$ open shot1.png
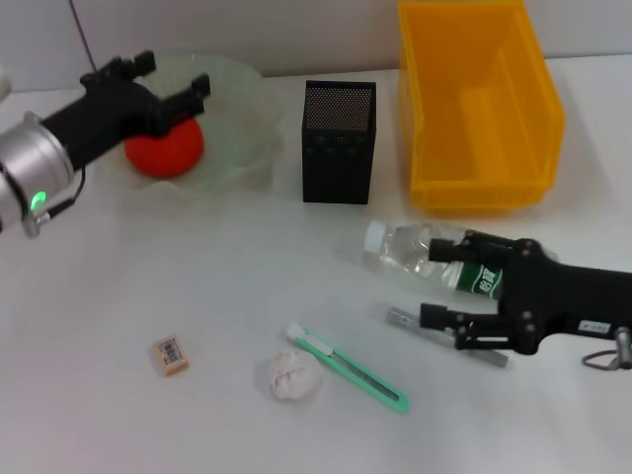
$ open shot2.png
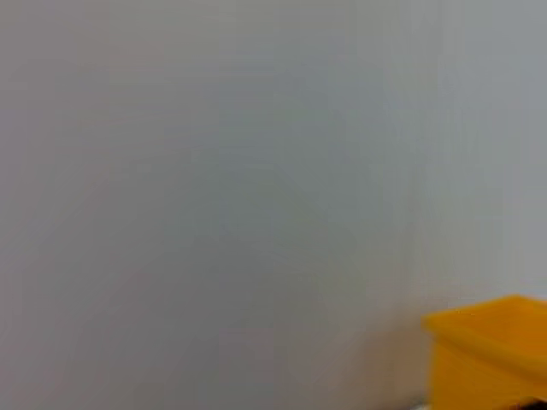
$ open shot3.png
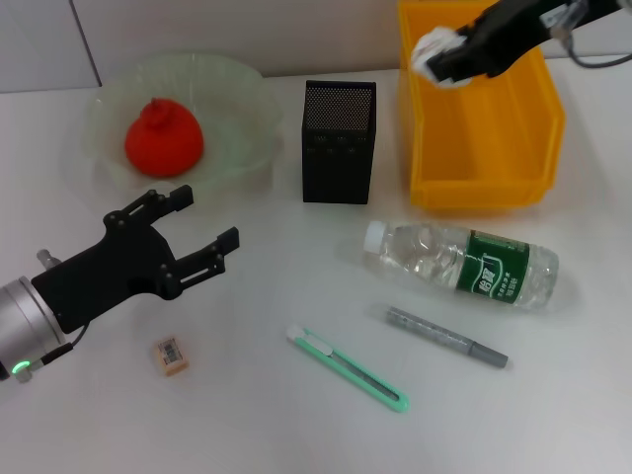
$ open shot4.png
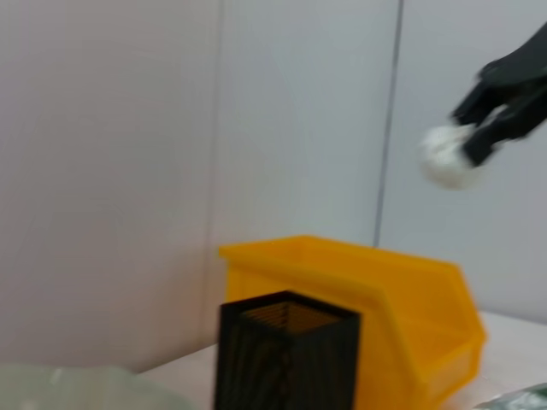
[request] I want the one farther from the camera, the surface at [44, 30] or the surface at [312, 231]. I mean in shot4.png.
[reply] surface at [312, 231]
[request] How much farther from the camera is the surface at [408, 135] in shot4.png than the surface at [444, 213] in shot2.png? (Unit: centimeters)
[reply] 32.6
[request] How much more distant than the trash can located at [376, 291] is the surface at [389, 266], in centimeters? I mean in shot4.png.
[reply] 13.5
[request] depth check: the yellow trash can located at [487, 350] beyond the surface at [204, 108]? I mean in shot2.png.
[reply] Yep
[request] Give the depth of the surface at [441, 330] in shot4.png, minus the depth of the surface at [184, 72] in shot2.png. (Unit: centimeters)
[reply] 17.1
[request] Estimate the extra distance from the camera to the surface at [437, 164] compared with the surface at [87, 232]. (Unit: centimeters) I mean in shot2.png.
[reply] 18.8
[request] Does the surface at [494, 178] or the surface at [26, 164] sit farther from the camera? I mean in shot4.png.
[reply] surface at [494, 178]
